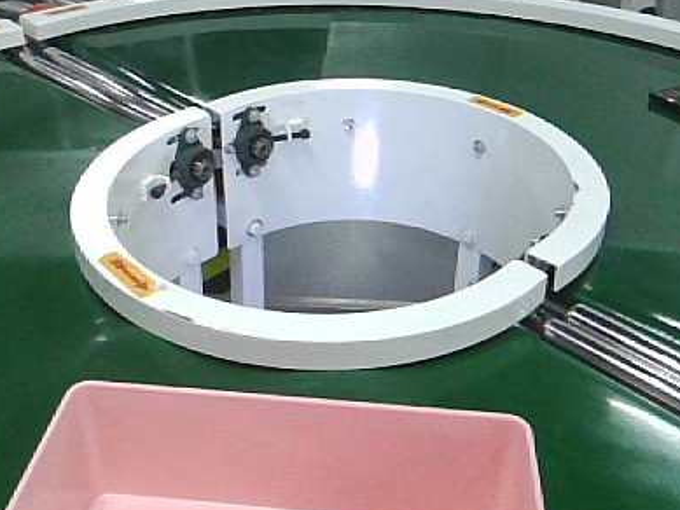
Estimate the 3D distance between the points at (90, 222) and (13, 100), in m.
0.513
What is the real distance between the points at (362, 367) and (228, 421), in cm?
18.5
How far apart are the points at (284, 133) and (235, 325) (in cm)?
53.6
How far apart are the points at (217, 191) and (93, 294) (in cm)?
39.2
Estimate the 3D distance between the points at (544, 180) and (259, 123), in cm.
40.6
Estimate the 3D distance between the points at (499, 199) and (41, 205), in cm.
62.4
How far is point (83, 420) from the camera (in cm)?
61.6
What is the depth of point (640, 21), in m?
1.582
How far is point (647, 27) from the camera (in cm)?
156.8
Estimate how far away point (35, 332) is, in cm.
84.1
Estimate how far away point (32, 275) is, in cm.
90.9
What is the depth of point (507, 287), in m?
0.827
